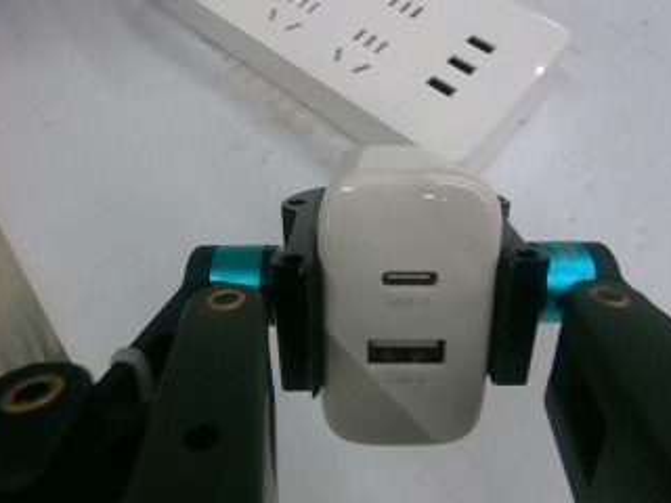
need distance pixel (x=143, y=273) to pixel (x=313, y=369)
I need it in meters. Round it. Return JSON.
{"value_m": 0.14}

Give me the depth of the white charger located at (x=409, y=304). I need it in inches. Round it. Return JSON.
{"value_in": 4}

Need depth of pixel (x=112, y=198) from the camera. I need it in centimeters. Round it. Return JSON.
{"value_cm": 23}

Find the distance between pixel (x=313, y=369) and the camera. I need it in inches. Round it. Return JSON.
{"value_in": 4}

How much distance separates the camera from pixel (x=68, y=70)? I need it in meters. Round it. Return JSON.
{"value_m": 0.26}

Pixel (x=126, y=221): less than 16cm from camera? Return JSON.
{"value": false}

